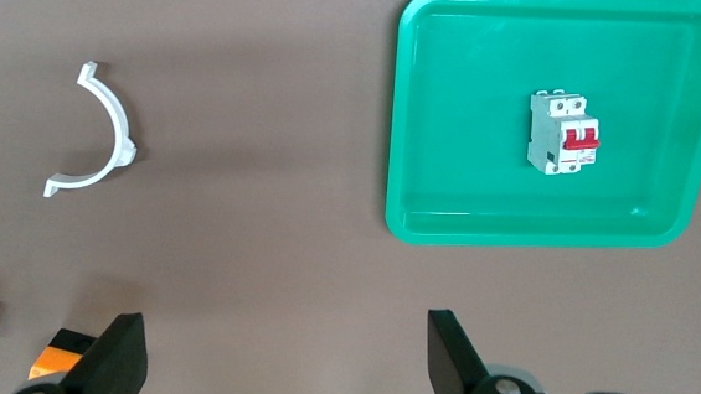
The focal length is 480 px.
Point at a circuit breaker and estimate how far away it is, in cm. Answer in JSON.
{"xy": [565, 134], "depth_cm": 44.5}
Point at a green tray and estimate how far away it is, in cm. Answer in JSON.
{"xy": [477, 50], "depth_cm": 48.7}
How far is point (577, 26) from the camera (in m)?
0.482
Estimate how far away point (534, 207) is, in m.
0.537
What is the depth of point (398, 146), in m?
0.489
